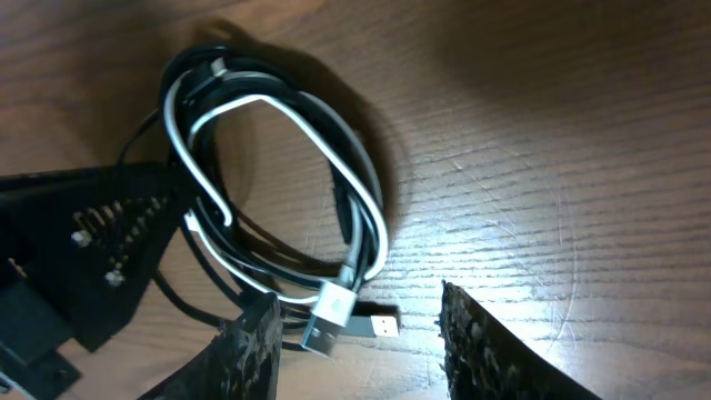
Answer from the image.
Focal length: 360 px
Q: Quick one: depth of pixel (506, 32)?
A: 13.1 centimetres
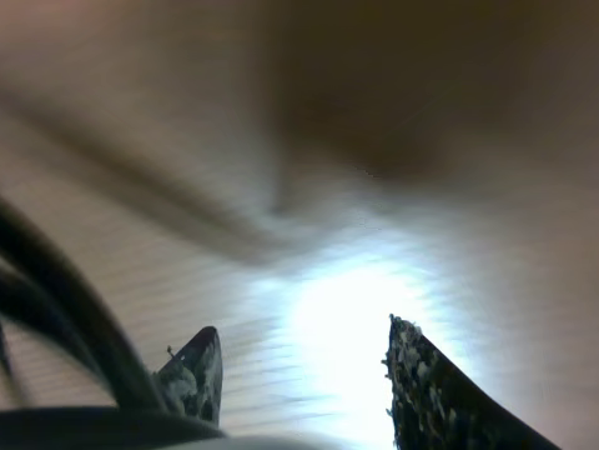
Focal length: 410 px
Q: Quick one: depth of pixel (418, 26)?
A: 11.1 centimetres
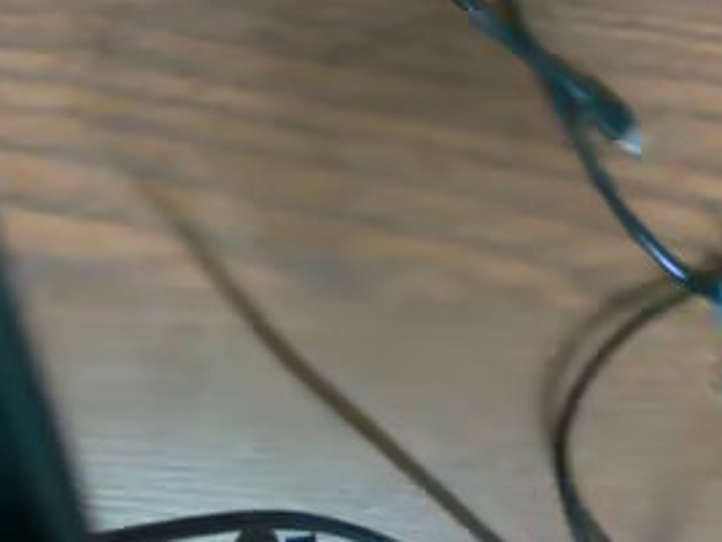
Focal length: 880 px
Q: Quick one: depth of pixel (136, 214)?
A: 26.2 centimetres
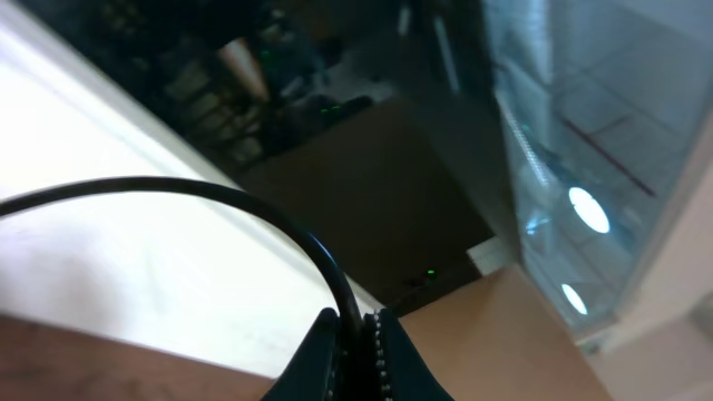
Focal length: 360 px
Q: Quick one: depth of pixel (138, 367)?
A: 69.0 centimetres
